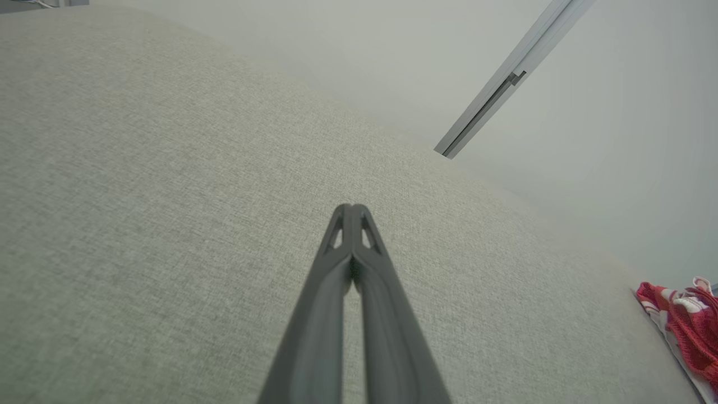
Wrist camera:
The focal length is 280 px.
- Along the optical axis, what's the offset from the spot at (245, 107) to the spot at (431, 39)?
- 321mm.
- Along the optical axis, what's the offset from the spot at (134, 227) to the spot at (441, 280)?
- 72mm.
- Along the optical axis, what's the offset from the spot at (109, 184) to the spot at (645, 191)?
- 557mm.
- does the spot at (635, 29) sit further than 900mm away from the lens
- No.
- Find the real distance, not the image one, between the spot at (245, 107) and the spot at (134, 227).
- 165mm.
